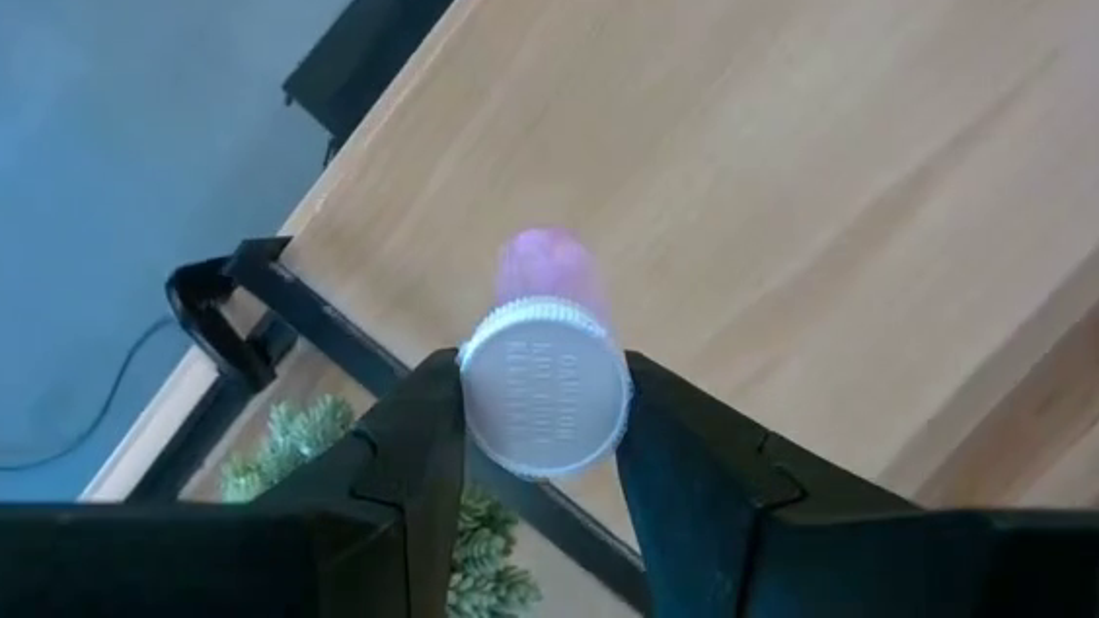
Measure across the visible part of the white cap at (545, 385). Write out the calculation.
Physical size ≈ 2.7 cm
Edges: (535, 298), (557, 474)
Size in pixels = √((557 − 535)² + (474 − 298)²) = 177 px
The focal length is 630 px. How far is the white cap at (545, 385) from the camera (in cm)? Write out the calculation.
Depth = focal length × physical size / size in pixels = 630 × 2.7 / 177 = 9.6 cm
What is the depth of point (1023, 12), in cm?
18.0
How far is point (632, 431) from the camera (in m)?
0.091
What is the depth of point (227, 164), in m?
1.051
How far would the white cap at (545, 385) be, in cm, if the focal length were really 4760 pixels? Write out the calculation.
Depth = focal length × physical size / size in pixels = 4760 × 2.7 / 177 = 72.6 cm
